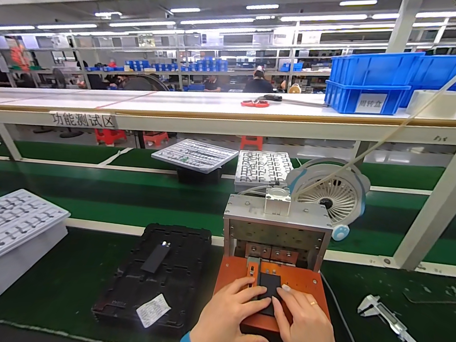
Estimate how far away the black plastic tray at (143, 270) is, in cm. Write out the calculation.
Edges: (171, 225), (139, 328)
Physical size: about 30.5 cm
Size in the image = sqrt((171 - 139)^2 + (328 - 225)^2) = 108 px
Focal length: about 200 px
Distance from the camera = focal length * physical size / size in the image = 200 * 30.5 / 108 = 56.5 cm
